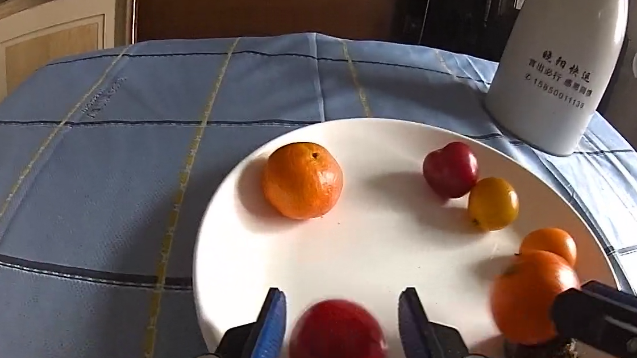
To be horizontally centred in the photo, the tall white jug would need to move left.
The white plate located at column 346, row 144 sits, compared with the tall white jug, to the left in the photo.
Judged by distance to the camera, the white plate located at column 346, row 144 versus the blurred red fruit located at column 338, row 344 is farther.
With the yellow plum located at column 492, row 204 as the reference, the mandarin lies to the left in the picture.
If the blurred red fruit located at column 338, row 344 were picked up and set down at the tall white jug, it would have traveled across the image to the right.
